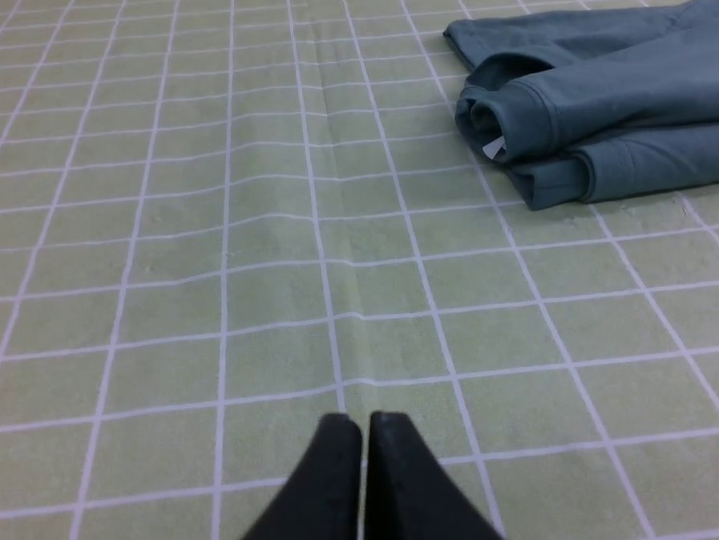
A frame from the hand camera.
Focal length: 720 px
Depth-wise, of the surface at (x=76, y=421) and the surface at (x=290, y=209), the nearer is the surface at (x=76, y=421).
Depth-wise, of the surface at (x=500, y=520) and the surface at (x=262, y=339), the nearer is the surface at (x=500, y=520).
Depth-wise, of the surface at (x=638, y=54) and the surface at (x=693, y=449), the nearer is the surface at (x=693, y=449).
